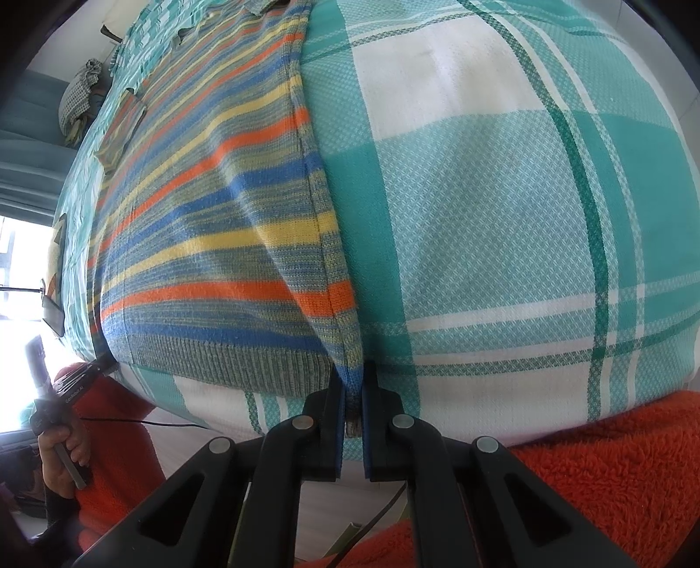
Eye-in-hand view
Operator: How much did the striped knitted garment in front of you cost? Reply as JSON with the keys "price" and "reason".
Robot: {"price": null, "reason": "I can't tell the price from a photo"}
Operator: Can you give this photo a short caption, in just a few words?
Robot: Gripper holding a striped garment's edge
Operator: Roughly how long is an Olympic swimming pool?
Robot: An Olympic swimming pool is 50 metres long.
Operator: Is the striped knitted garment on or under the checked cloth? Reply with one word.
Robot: On
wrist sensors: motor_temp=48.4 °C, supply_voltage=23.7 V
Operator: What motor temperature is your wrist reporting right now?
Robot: My wrist motor temperature is 48.4 °C.
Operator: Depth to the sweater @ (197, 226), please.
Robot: 5.2 inches
